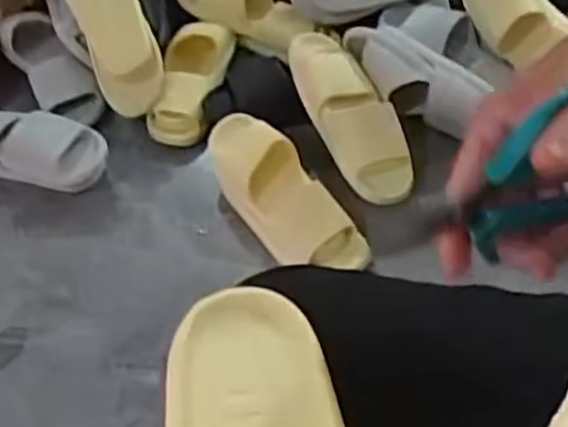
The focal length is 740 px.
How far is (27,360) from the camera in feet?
3.082

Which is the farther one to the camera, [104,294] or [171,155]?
[171,155]

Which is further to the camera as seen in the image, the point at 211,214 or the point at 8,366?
the point at 211,214

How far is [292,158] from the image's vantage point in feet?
3.362

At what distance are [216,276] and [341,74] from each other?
0.362m

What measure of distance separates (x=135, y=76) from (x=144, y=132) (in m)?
0.092

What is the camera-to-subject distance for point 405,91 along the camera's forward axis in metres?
1.094

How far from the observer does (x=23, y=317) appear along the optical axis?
0.977m

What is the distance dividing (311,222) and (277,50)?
0.378 m

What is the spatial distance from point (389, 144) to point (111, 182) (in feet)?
1.427

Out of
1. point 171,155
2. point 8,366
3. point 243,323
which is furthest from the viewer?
point 171,155

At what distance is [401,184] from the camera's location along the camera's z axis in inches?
40.03

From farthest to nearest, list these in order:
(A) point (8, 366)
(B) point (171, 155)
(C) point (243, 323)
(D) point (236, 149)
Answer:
(B) point (171, 155) → (D) point (236, 149) → (A) point (8, 366) → (C) point (243, 323)

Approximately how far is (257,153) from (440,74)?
0.989 ft

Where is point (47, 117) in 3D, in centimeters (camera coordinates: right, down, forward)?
(-36.4, -14.8, 112.8)

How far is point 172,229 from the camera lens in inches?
41.16

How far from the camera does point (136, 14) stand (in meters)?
1.223

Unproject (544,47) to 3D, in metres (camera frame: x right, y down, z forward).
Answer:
(0.398, -0.253, 1.138)

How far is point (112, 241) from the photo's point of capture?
1026 mm

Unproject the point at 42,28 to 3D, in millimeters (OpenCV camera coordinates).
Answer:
(-424, -324, 1283)

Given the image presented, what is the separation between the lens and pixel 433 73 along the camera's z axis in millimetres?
1090

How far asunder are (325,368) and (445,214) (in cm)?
66.7

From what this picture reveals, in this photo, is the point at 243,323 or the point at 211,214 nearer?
the point at 243,323
